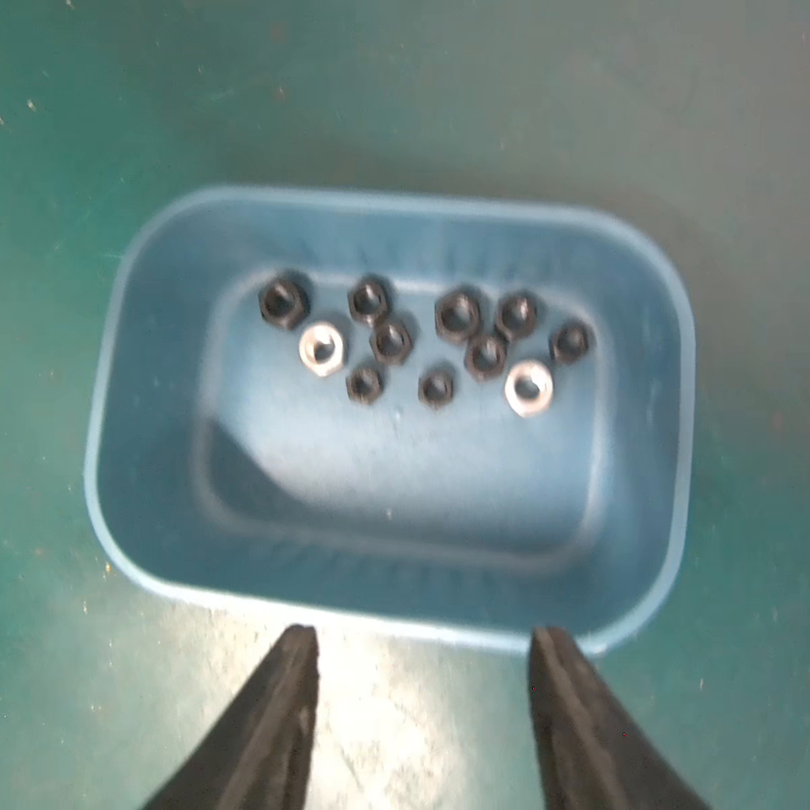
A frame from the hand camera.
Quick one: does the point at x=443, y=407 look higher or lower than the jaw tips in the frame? In the frame, the point at x=443, y=407 appears higher than the jaw tips.
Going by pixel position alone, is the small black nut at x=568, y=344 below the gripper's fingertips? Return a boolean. False.
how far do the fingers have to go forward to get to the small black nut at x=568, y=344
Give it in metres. 0.169 m in the pointing direction.
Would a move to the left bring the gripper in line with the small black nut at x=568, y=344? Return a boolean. False
